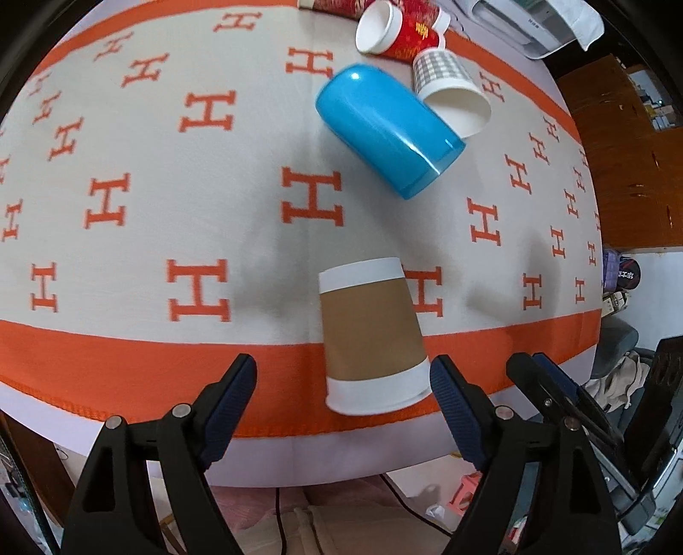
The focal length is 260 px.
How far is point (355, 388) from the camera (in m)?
0.141
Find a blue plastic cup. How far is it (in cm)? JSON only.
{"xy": [378, 116], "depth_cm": 14.9}
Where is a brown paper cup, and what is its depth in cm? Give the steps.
Location: (375, 357)
Edge pixels: (370, 260), (379, 413)
Size in pixels = sqrt((379 - 370)**2 + (413 - 260)**2) = 153 px
Real size ~ 8.7 cm
Distance = focal length * real size / size in pixels = 260 * 8.7 / 153 = 14.8 cm
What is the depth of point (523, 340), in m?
0.262
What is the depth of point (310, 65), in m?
0.185
